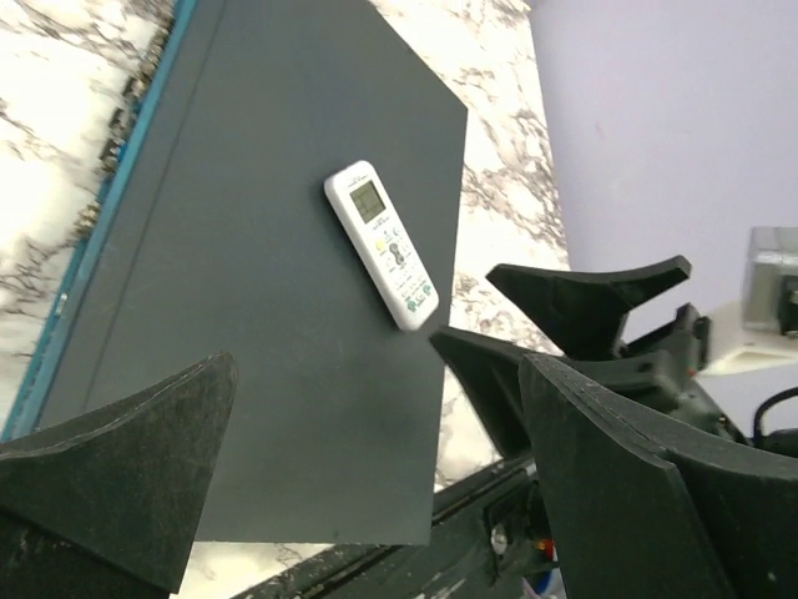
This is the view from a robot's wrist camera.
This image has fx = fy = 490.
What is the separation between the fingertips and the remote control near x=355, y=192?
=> 23.0 cm.
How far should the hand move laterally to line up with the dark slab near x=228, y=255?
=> Left: 9.8 cm.
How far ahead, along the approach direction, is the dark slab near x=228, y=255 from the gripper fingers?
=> 13.0 cm.
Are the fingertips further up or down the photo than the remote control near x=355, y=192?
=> Down.
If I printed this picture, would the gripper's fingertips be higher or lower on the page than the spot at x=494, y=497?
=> Higher.
